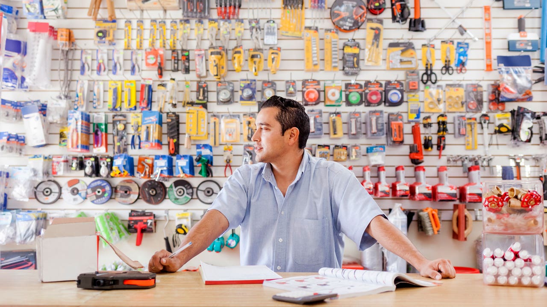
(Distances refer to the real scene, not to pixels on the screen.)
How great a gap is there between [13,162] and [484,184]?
4120 millimetres

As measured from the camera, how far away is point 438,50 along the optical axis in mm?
4051

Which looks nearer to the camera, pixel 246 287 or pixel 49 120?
pixel 246 287

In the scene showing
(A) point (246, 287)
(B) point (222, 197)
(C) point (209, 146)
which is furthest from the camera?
(C) point (209, 146)

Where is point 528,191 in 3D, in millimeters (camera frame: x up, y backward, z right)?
(-137, -1476, 914)

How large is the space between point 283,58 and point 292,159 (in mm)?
1959

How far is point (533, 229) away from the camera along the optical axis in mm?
1443

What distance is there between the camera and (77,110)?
3.97 m

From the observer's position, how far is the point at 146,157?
3924 millimetres

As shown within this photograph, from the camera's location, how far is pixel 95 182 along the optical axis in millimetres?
3922

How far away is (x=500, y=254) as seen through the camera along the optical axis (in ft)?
4.74

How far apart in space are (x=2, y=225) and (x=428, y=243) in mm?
3935

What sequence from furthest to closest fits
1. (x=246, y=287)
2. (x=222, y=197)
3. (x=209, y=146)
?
1. (x=209, y=146)
2. (x=222, y=197)
3. (x=246, y=287)

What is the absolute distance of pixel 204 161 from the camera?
381 cm

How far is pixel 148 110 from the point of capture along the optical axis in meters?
3.96

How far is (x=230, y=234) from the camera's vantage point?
12.4ft

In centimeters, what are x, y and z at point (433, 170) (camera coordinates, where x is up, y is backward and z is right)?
(-16, -393, 153)

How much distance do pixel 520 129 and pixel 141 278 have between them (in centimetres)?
379

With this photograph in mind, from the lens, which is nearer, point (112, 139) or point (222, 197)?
point (222, 197)

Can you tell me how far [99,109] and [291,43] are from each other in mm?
2005

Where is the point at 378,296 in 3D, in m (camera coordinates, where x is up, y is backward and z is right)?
(-0.42, -1.21, 0.31)

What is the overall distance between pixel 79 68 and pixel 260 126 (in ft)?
8.55

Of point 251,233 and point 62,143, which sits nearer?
point 251,233
